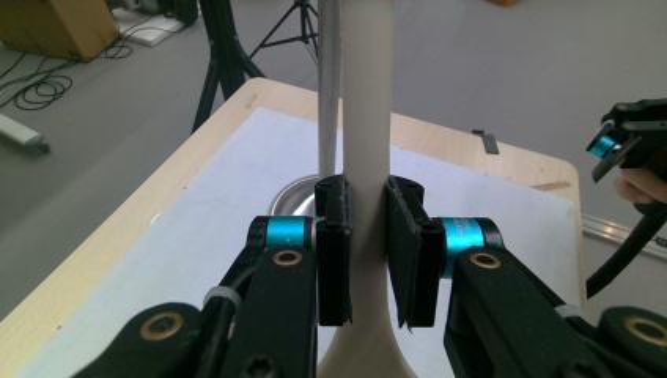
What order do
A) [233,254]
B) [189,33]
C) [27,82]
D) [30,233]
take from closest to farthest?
[233,254] < [30,233] < [27,82] < [189,33]

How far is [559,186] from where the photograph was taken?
508 mm

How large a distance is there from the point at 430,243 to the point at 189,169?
49.7 cm

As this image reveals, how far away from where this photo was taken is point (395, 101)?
163.1cm

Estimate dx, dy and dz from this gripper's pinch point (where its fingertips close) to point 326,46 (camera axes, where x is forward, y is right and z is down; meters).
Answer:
(0.130, -0.015, -0.109)

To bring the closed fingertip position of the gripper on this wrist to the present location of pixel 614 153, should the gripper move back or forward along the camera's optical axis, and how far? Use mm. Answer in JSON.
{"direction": "forward", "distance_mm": 135}

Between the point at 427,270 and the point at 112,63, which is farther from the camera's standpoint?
the point at 112,63

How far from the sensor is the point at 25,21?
1.67 metres

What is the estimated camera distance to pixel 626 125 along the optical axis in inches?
10.06

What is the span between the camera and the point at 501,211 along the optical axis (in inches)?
17.93

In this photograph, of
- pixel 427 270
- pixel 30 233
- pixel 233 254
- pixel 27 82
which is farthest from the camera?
pixel 27 82

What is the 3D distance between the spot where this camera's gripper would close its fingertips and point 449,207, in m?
0.37

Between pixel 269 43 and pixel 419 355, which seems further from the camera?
pixel 269 43

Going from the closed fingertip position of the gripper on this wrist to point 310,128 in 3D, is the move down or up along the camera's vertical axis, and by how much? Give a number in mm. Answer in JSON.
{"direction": "up", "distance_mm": 104}

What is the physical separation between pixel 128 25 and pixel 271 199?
209.5 centimetres

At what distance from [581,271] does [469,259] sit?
43.6 cm

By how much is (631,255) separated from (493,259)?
1.503 ft

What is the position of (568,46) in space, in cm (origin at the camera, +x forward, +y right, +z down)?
(199.9, 138.8, -84.0)

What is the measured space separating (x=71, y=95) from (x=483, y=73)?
205.7 cm

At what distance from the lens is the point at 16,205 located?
3.977 feet

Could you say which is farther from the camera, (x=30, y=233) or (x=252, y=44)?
(x=252, y=44)

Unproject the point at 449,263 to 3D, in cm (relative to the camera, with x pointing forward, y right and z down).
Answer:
(7.8, 2.7, 1.7)

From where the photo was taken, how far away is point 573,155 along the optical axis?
1.44 meters

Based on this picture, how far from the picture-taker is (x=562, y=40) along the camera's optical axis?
6.728 ft

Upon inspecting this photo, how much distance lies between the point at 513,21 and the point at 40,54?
2.78 metres

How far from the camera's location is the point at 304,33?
5.542 feet

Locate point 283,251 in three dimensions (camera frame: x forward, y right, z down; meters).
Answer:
(0.072, -0.010, 0.013)
